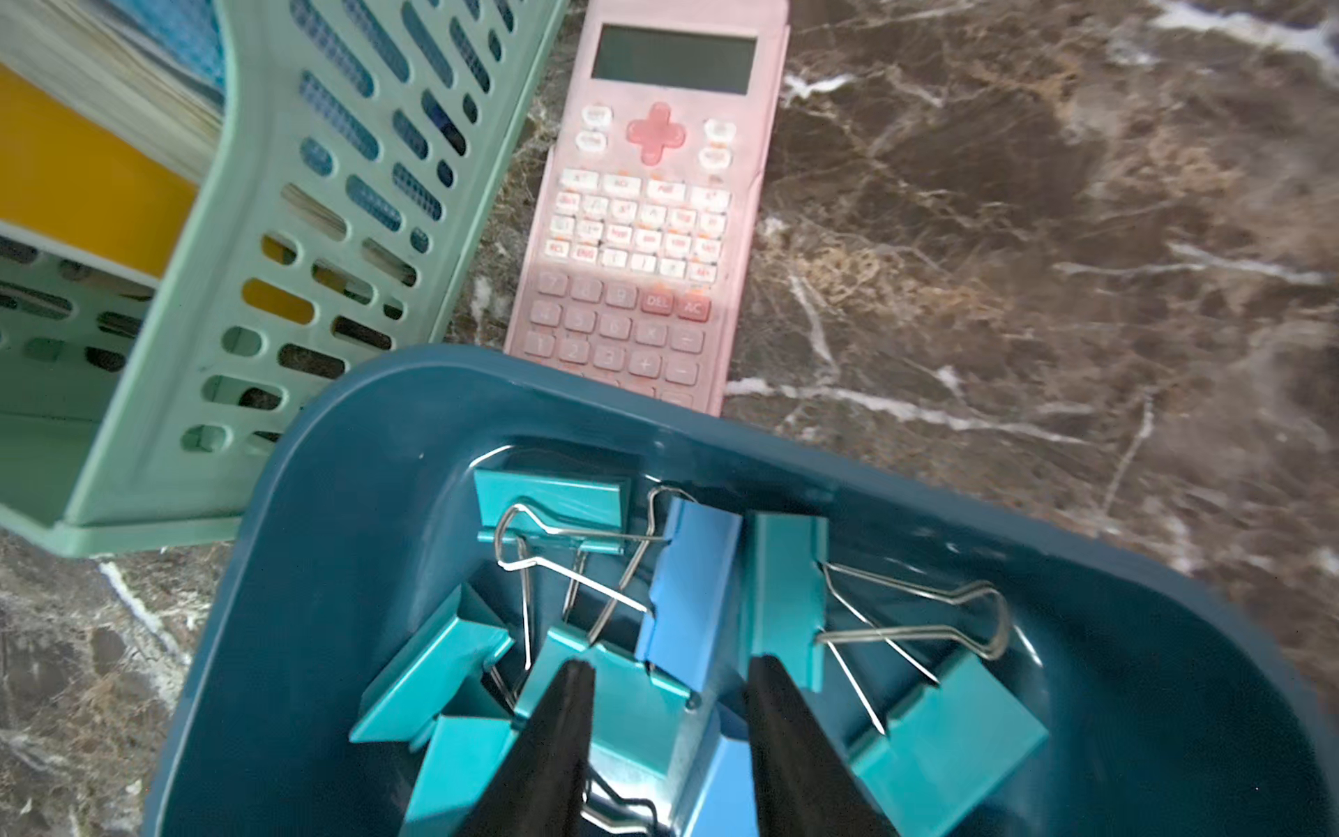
in camera coordinates (x right, y down, z forward), what is the position of the blue clip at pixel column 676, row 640? use centimeters.
(0.4, 6.7, 15.2)

Where is the pink scientific calculator located with respect to the camera? Answer as x, y, z in centimeters, with axes x right, y down, z forward.
(-1.4, -3.5, 16.6)

